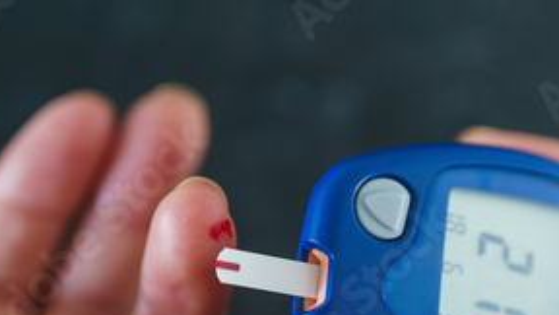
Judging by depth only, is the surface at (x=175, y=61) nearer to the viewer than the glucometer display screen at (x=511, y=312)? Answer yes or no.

no

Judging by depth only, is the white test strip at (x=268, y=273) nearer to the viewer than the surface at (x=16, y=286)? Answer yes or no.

yes

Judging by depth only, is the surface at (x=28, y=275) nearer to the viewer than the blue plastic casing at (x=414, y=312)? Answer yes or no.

no

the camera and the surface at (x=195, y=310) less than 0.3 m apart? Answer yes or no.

yes

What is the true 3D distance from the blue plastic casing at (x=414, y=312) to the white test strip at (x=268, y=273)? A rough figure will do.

1 in

